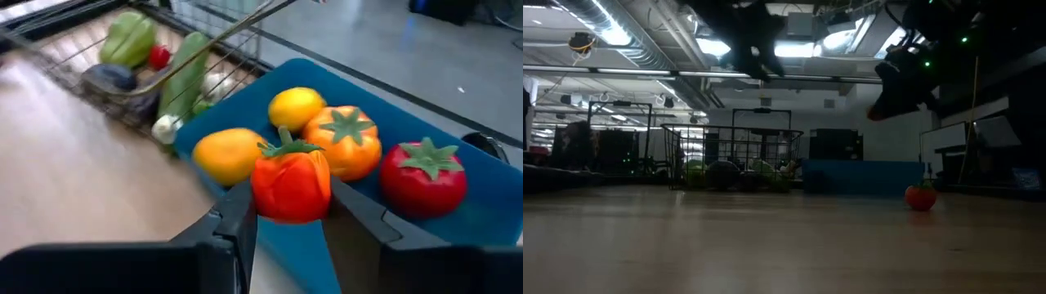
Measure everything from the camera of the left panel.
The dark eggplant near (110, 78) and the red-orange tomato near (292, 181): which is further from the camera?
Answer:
The dark eggplant lies farther out.
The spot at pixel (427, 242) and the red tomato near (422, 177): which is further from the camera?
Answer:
The red tomato near (422, 177) lies farther out.
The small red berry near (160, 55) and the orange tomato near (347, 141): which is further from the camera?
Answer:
The small red berry lies farther out.
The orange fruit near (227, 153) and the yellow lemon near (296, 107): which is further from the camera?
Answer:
The yellow lemon lies farther out.
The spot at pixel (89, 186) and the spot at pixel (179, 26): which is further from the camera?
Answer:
The spot at pixel (179, 26) lies farther out.
